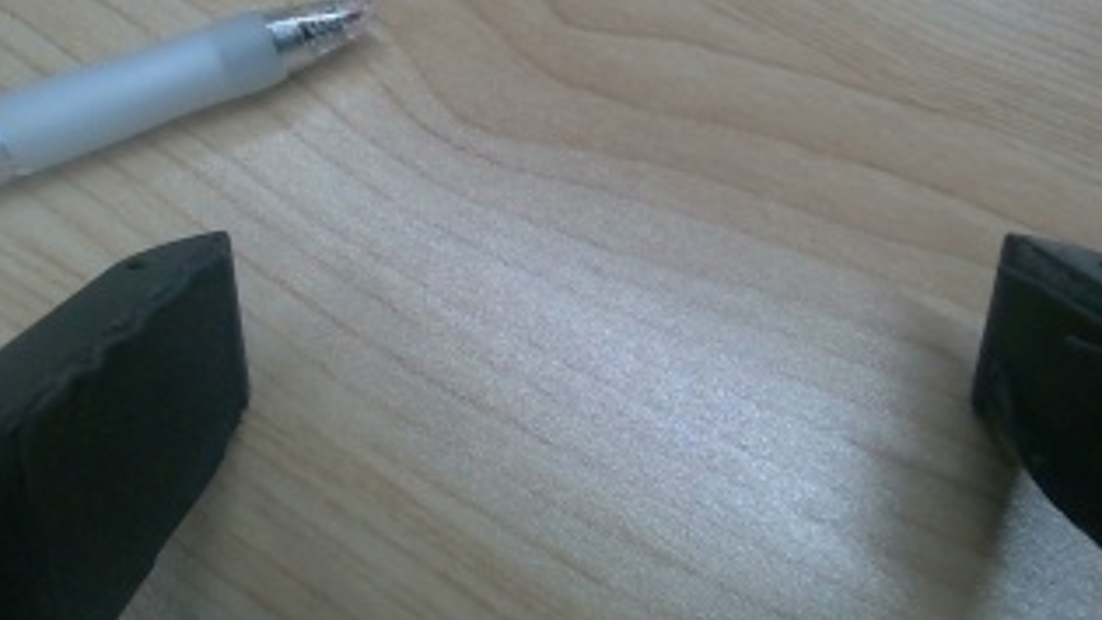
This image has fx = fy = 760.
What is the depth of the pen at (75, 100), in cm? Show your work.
Physical size ≈ 1.1 cm
Edge pixels: (67, 75), (92, 148)
Size in pixels = √((92 - 67)² + (148 - 75)²) = 77 px
Distance = focal length × physical size / size in pixels = 760 × 1.1 / 77 = 10.9 cm
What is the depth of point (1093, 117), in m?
0.116
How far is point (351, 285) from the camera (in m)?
0.104
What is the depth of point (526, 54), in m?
0.122
